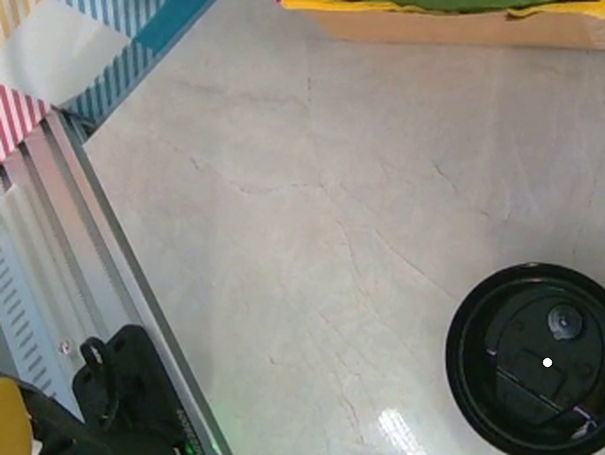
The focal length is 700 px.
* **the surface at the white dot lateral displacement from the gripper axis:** 8.9 cm right
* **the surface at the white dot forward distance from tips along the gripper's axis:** 19.1 cm
